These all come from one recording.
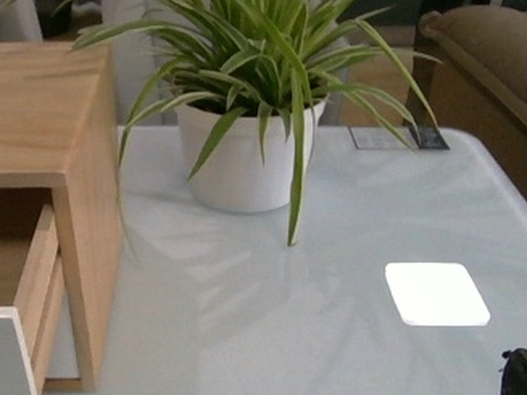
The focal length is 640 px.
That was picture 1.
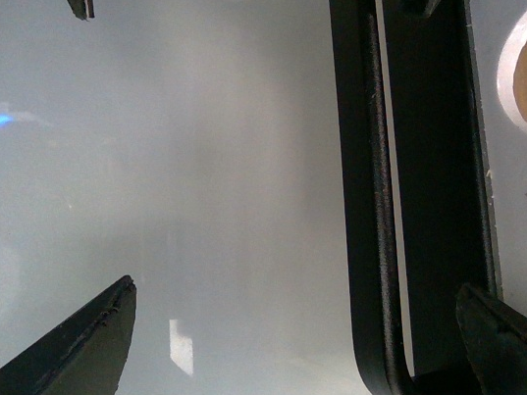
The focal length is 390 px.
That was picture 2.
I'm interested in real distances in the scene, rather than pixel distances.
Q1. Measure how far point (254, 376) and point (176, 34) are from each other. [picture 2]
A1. 23 cm

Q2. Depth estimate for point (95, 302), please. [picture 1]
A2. 51 cm

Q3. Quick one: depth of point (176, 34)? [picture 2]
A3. 26 cm

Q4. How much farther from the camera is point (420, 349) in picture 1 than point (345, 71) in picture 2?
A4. 49 cm

